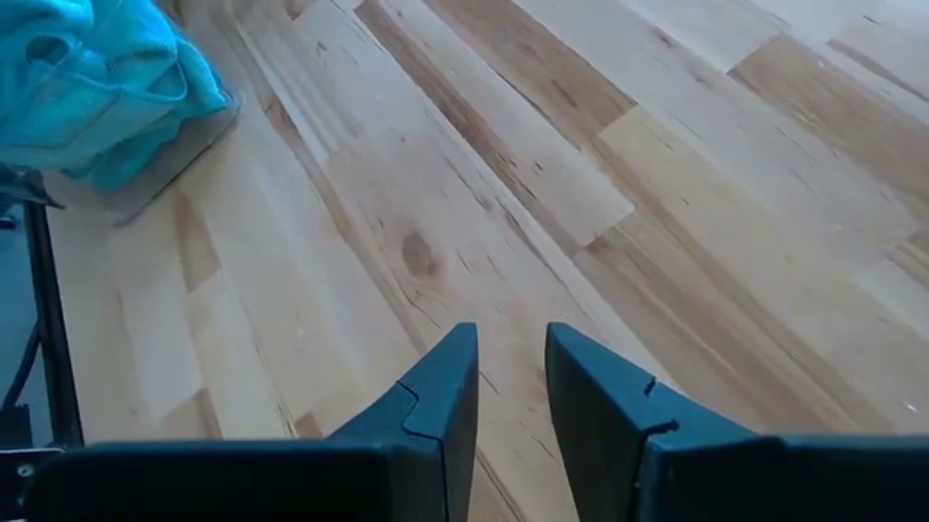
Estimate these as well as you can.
> Should the TCP slide left or right to align with the blue towel seen at column 108, row 79?
[A] right
[B] left
B
> What is the distance between the camera and the blue towel seen at column 108, row 79?
[A] 11.6 in
[B] 18.4 in
A
